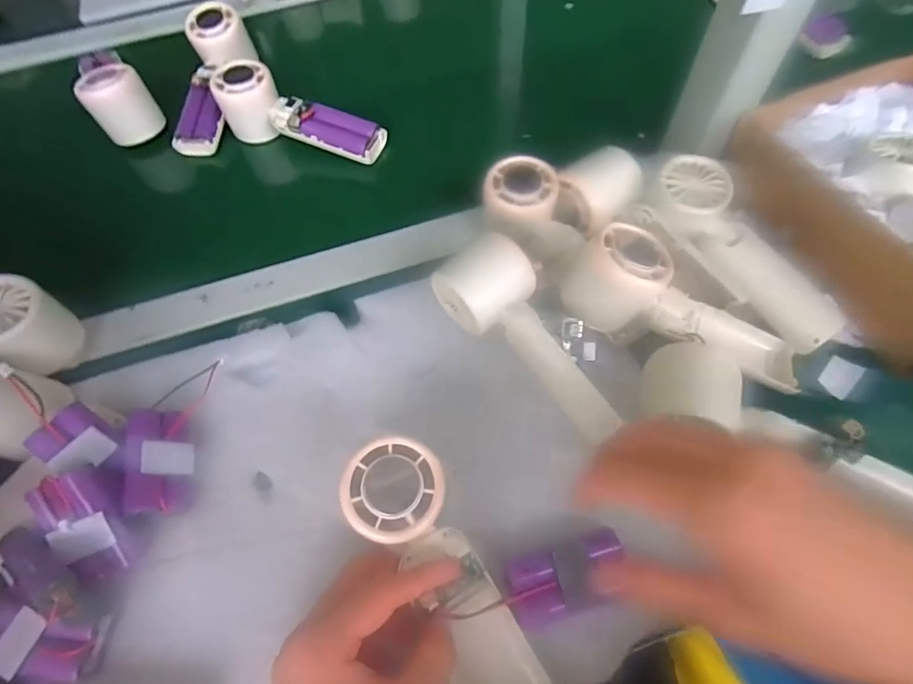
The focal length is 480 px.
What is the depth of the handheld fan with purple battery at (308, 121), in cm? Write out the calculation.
Endpoints: (210, 76), (374, 163)
Physical size ~ 17.6 cm
Apparent size = sqrt((374 - 210)**2 + (163 - 76)**2) = 186 px
Distance from the camera = focal length * physical size / apparent size = 480 * 17.6 / 186 = 45.4 cm
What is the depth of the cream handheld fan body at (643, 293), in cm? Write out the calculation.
Endpoints: (559, 284), (792, 361)
Physical size ~ 16.7 cm
Apparent size = sqrt((792 - 559)**2 + (361 - 284)**2) = 245 px
Distance from the camera = focal length * physical size / apparent size = 480 * 16.7 / 245 = 32.7 cm
